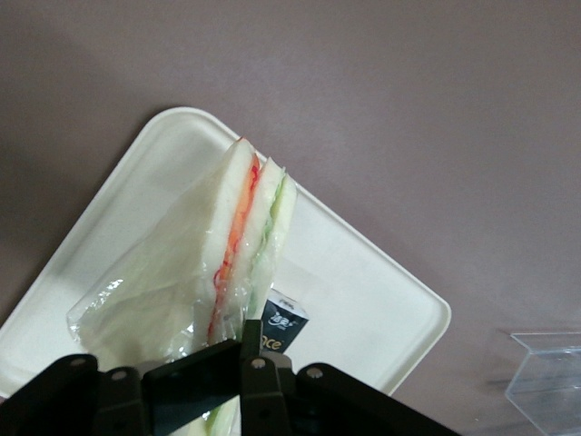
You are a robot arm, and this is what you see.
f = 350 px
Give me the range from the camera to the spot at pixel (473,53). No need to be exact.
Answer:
Close to 312 mm.
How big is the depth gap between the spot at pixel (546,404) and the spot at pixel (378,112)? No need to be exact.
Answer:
Roughly 238 mm.
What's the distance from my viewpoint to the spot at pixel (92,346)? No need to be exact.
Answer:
152 mm, roughly.
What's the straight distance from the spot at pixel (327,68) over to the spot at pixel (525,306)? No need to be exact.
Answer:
Roughly 403 mm in a straight line.
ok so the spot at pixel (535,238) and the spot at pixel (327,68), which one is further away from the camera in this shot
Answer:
The spot at pixel (535,238), I'd say.
